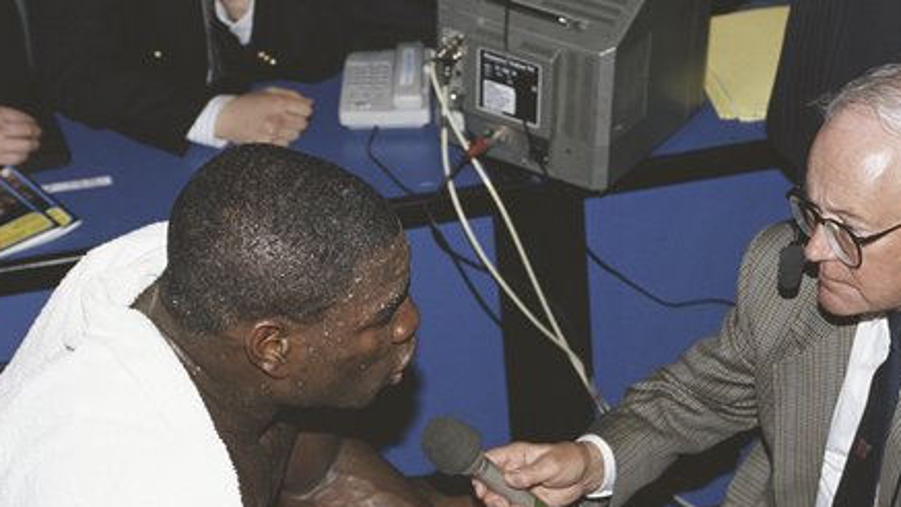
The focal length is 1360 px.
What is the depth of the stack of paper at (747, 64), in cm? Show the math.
Endpoints: (752, 8), (732, 121)
Actual size ≈ 22.3 cm
Size in the image = √((752 - 732)² + (121 - 8)²) = 115 px
Distance from the camera = focal length × actual size / size in the image = 1360 × 22.3 / 115 = 263.7 cm
